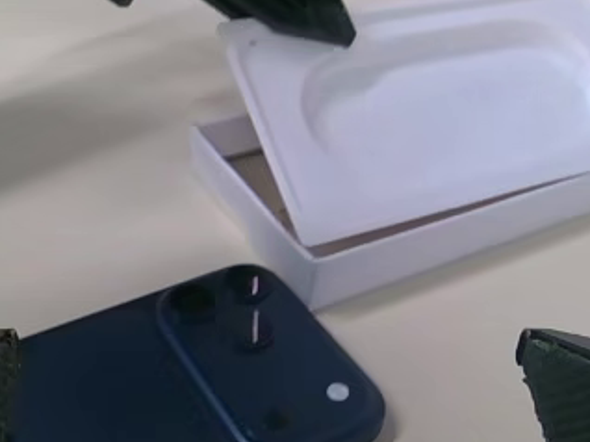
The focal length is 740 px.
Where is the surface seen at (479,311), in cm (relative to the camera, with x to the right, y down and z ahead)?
(5.7, 2.9, 23.4)

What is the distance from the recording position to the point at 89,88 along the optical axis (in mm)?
313

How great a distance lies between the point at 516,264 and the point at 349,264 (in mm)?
63

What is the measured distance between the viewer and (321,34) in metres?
0.264

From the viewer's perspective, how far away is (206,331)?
0.207 metres

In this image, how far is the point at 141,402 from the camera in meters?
0.188

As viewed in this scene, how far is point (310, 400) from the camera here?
19.3 centimetres

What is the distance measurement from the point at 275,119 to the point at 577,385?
0.582ft

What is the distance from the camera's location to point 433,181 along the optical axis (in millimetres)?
256

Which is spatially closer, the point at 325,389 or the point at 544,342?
the point at 544,342

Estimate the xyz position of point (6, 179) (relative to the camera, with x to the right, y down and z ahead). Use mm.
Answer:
(-107, -16, 264)

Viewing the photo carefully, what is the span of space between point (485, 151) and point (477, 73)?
0.043 metres

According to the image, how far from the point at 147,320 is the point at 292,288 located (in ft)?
0.152

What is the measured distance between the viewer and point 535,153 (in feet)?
0.888

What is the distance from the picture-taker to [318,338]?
209mm

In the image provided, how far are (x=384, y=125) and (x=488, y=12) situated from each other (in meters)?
0.072

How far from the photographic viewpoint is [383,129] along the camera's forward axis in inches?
10.61

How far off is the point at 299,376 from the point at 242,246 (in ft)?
0.188

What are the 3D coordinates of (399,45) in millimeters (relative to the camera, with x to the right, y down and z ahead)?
(38, -64, 287)
